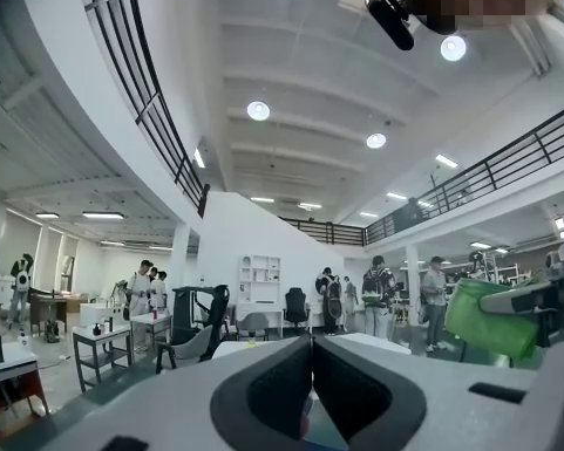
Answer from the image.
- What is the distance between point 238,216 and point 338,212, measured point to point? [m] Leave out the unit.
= 5.82
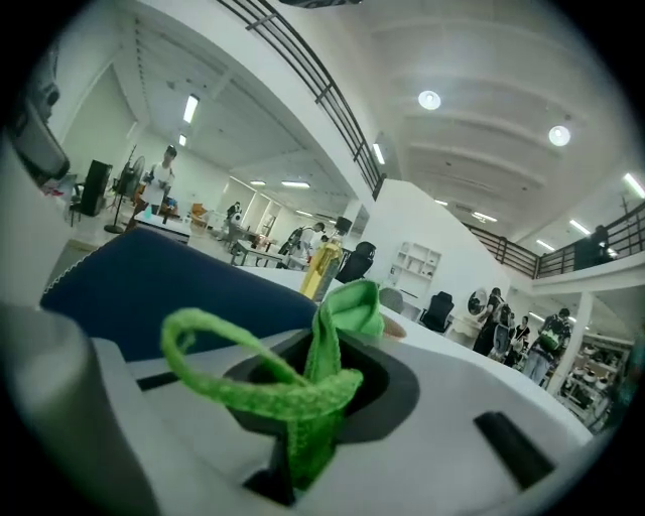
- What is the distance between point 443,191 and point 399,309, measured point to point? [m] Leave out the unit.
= 6.83
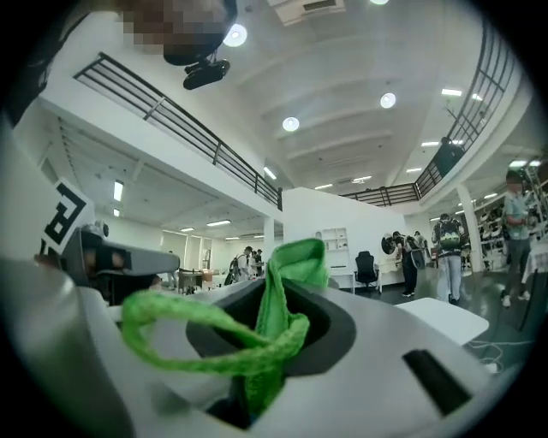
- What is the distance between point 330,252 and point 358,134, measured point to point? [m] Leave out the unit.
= 4.97
